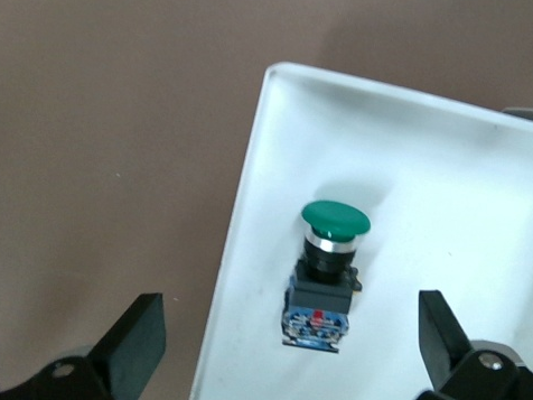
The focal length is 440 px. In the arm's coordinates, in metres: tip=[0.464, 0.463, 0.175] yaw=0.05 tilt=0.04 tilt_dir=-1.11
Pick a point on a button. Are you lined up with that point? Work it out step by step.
Button: pixel (326, 275)
Spot straight below the gripper: (296, 221)
Error right in the image ≈ 0.016 m
Error up in the image ≈ -0.023 m
Image right, in the arm's axes = (cos(yaw), sin(yaw)) = (cos(0.05), sin(0.05)) = (0.999, 0.050)
Image up, in the arm's axes = (-sin(yaw), cos(yaw)) = (-0.050, 0.999)
Move = error right · image right + error up · image up = 0.016 · (0.999, 0.050) + (-0.023) · (-0.050, 0.999) = (0.017, -0.022) m
Target = tip + move = (0.464, 0.463) + (0.017, -0.022) = (0.481, 0.441) m
Distance to move = √(0.017² + (-0.022)²) = 0.028 m
Lined up (within 0.02 m)? 0.028 ≥ 0.02, so no
